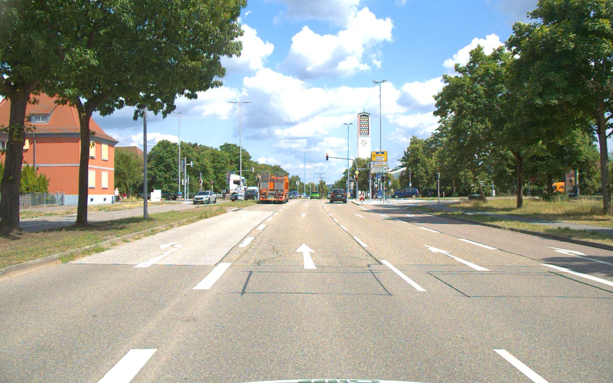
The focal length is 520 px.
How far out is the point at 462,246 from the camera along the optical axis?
15.1 metres

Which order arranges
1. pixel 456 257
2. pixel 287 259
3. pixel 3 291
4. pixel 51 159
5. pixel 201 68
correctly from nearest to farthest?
pixel 3 291, pixel 287 259, pixel 456 257, pixel 201 68, pixel 51 159

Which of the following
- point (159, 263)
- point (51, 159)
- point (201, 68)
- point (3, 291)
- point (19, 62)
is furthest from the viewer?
point (51, 159)

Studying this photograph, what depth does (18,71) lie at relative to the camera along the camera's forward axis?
13395 millimetres

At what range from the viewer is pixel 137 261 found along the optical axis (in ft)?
36.1

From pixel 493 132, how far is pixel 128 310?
31.5 meters

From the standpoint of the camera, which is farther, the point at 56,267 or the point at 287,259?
the point at 287,259

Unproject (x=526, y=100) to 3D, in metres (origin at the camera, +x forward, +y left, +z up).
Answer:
(25.03, -10.43, 4.08)

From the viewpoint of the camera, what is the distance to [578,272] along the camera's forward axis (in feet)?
33.7

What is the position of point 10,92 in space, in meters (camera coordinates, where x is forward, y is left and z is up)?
(14.17, 8.27, 2.52)

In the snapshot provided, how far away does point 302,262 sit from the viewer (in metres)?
11.1

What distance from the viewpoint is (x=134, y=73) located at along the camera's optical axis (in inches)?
624

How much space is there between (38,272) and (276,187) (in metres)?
43.4

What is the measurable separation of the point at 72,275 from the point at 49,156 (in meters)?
42.8

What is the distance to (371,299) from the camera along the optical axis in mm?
7352

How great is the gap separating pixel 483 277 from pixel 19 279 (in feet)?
26.3

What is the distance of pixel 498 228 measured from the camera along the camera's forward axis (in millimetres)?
22912

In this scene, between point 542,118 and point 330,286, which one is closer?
point 330,286

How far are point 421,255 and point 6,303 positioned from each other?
8.91 meters

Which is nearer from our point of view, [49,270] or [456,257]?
[49,270]

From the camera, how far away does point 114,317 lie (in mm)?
6211

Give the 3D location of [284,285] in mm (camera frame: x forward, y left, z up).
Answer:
(8315, 431, -1492)

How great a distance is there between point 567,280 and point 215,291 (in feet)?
20.8
